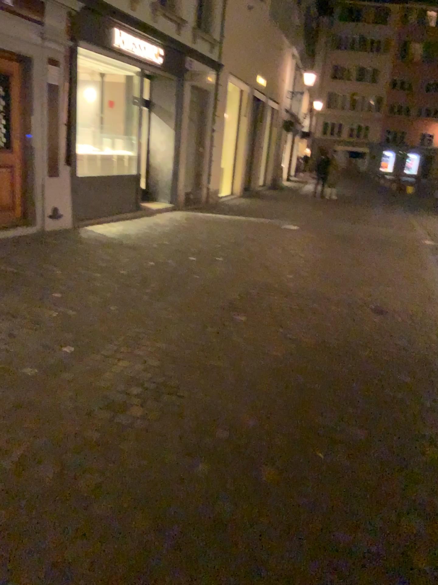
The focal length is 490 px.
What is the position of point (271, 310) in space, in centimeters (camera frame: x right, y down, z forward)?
(51, 24, 467)

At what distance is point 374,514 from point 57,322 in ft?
8.96

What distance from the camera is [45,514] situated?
6.09ft

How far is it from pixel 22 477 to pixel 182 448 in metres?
0.72

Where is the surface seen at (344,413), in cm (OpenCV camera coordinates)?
(74, 74, 284)

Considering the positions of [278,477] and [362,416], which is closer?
[278,477]

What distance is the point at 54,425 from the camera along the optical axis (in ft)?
8.09

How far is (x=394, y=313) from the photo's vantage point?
197 inches

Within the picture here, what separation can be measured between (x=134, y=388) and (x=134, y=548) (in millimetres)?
1249

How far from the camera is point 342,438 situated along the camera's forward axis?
258 cm

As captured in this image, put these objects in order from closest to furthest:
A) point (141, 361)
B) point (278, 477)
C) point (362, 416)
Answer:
point (278, 477), point (362, 416), point (141, 361)

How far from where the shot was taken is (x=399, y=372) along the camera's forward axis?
3510mm

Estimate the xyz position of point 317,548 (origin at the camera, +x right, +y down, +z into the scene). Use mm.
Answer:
(367, 972, 1801)

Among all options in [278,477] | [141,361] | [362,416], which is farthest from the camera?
[141,361]

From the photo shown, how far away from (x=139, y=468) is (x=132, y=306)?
7.79 feet

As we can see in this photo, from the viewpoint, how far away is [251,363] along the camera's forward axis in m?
3.43

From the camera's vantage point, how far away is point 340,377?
3334 millimetres

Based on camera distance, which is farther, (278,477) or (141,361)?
(141,361)

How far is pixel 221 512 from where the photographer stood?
6.38 feet

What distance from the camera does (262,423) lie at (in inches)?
104

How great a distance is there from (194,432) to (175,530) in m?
0.69

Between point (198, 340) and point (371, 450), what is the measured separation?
164 centimetres
